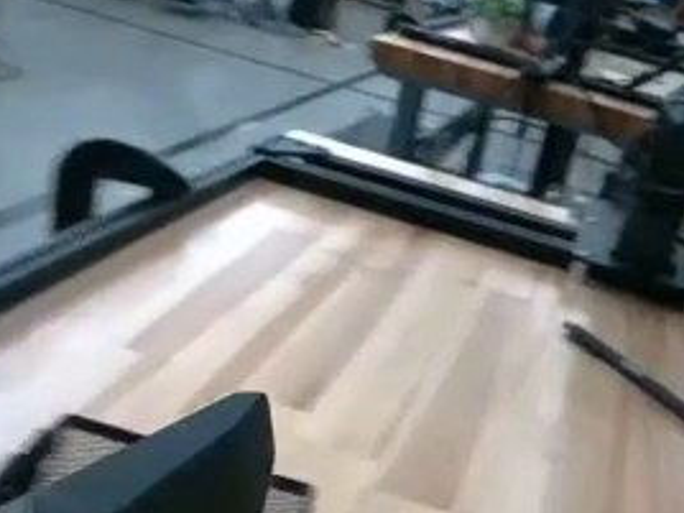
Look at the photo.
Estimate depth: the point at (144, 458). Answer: 8.7cm
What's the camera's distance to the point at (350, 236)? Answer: 72.5cm
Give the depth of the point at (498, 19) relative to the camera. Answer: 194.5cm
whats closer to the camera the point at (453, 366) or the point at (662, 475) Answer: the point at (662, 475)
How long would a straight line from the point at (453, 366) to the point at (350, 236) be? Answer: 21.4cm
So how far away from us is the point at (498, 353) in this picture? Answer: 56.6cm
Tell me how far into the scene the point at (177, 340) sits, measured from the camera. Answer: 52.2cm
